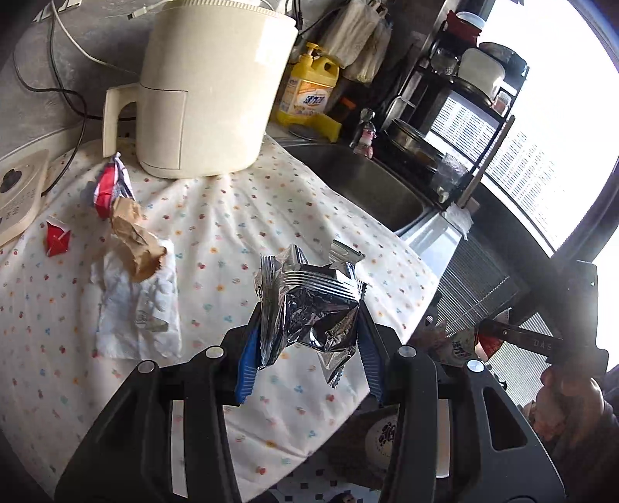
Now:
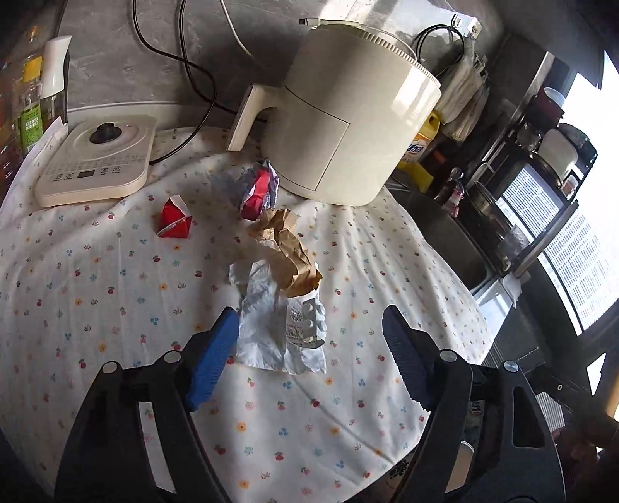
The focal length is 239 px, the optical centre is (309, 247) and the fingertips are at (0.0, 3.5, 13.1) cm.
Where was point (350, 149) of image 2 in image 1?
[205, 117]
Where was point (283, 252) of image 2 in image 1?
[121, 239]
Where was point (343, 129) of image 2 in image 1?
[182, 99]
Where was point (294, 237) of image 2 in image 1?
[127, 222]
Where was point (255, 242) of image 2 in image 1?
[110, 237]
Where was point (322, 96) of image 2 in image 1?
[158, 75]
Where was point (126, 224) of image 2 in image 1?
[26, 255]
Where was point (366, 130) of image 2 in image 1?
[216, 92]
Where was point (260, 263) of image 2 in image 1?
[110, 256]
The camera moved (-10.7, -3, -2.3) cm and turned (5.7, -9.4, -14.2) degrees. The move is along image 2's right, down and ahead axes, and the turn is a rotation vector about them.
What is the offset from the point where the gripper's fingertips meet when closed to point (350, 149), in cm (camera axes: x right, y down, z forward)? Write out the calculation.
Match in image 1: (205, 117)
Lens distortion: too large to triangulate
Depth ~ 29.0 cm
Right of the camera ~ 5.3 cm
Down from the camera ~ -12.9 cm
From the fingertips = (right, down, depth) - fingertips = (5.3, -12.9, 29.0) - (0.0, 3.5, 13.1) = (5.3, -16.4, 15.9) cm
Between the fingers? no
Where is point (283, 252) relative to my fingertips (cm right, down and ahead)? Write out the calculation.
Match in image 1: (121, 239)
Lens distortion: too large to triangulate
Depth ~ 20.7 cm
Right of the camera = (x - centre x) * depth / focal length = (283 - 309) * 20.7 / 239 = -2.3 cm
Down from the camera = (y - centre y) * depth / focal length = (252 - 247) * 20.7 / 239 = 0.4 cm
From the fingertips = (right, down, depth) - fingertips = (-2.3, 0.4, 20.7) - (0.0, 3.5, 13.1) = (-2.3, -3.1, 7.6) cm
Between the fingers? no
